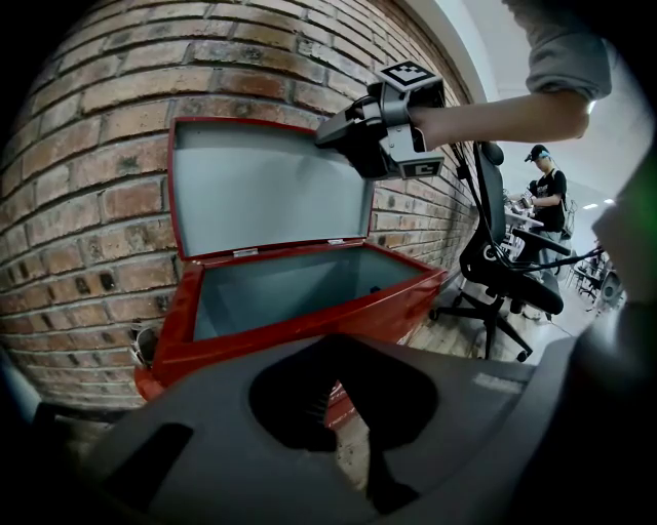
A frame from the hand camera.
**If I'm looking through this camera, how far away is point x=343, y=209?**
30.7cm

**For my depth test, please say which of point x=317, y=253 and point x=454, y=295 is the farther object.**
point x=454, y=295

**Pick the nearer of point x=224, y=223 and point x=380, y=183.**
point x=224, y=223

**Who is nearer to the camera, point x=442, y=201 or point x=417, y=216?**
point x=417, y=216

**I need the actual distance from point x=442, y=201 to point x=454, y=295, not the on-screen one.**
89.9cm

